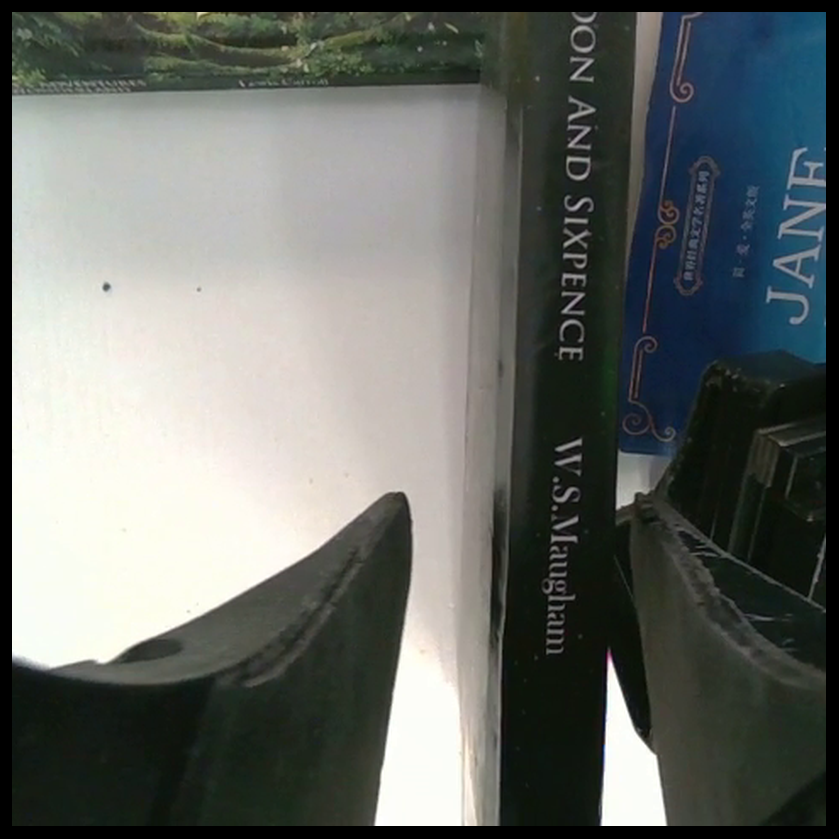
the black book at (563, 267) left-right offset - right by 0.7 cm
